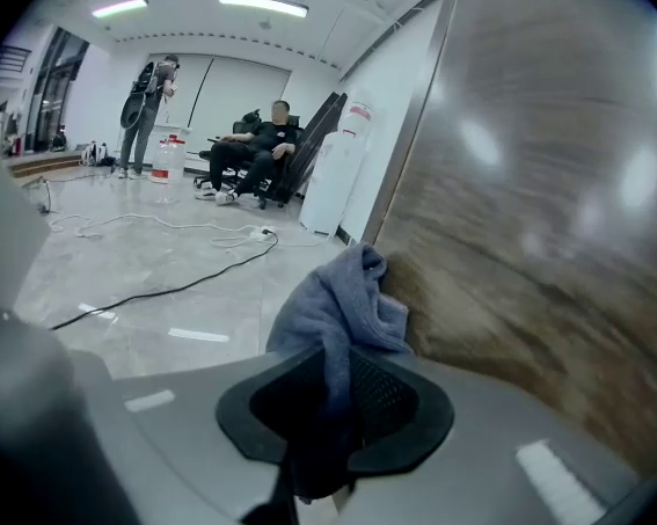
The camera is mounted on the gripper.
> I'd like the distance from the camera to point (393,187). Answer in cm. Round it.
Close to 10cm.
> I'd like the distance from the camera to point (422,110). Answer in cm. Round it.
Close to 8cm.
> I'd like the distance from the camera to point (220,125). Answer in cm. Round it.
Close to 235cm.
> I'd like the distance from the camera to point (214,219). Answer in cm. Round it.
Close to 102cm.
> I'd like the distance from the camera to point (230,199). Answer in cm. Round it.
Close to 135cm.
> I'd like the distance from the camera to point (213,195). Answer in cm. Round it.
Close to 138cm.
